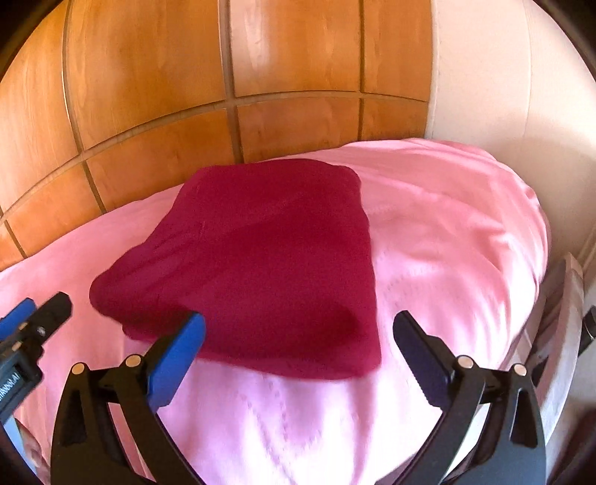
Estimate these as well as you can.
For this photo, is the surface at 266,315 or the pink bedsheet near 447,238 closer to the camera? the surface at 266,315
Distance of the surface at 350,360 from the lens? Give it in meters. 0.115 meters
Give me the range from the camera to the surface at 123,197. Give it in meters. 0.426 meters
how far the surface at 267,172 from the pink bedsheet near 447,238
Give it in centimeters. 23.5 centimeters
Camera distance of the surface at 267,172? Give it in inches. 9.4 inches
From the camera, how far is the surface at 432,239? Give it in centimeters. 24.7 centimeters
